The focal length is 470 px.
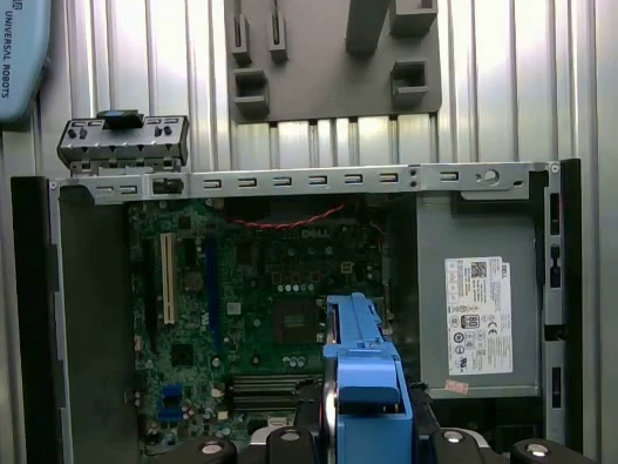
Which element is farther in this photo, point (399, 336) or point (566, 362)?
point (399, 336)

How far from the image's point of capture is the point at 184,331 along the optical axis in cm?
45.1

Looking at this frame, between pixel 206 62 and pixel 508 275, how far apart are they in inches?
13.53

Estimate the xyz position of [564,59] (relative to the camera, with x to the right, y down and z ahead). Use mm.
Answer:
(252, -170, 445)

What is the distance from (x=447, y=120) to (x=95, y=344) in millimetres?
371

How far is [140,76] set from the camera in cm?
46.5

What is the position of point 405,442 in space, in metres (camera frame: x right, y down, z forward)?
(0.026, 0.058, 0.126)

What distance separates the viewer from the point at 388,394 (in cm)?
12.9

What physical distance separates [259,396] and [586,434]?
0.33 m

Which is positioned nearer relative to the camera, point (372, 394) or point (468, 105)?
point (372, 394)

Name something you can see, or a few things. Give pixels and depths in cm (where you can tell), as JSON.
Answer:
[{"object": "motherboard", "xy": [269, 301], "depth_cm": 44.6}, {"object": "grey fixture plate", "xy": [339, 31]}, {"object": "grey power-supply box", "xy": [477, 313], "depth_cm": 30.0}]

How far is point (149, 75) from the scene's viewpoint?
0.47 metres

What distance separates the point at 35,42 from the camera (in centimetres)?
43.3

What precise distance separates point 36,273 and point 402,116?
33.7cm

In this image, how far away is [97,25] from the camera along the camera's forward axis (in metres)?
0.47

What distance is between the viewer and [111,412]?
15.63 inches

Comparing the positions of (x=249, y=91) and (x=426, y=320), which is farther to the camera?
(x=249, y=91)

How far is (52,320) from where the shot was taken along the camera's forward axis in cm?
30.2
